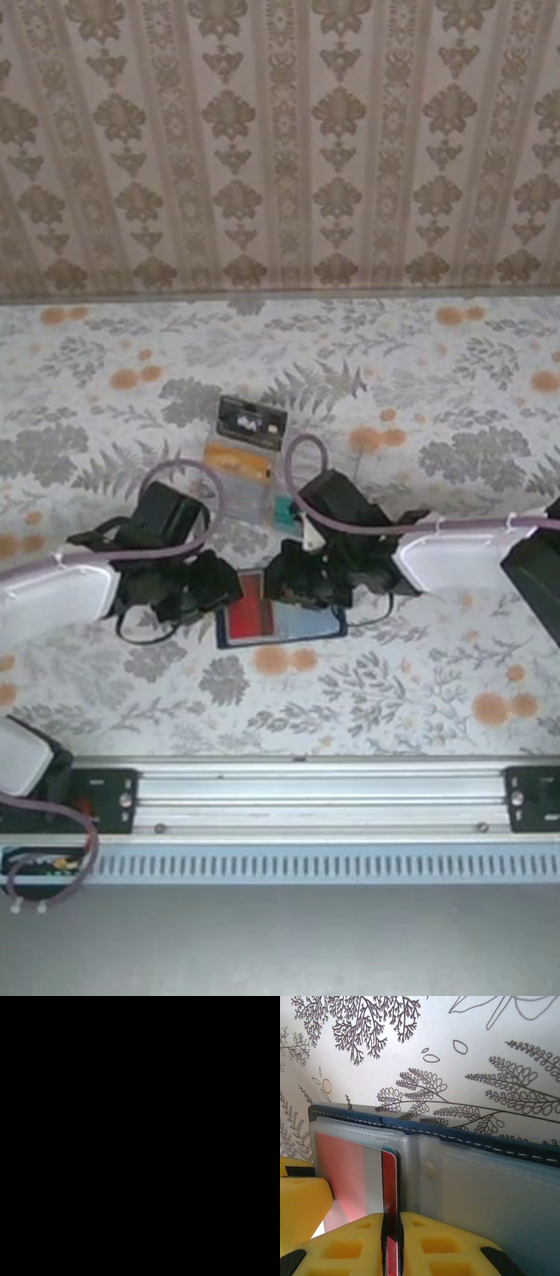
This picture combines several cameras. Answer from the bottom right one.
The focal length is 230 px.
my fingertips and the red card at (388, 1182), less than 0.3 inches apart? Write 1 for yes and 0 for no.

0

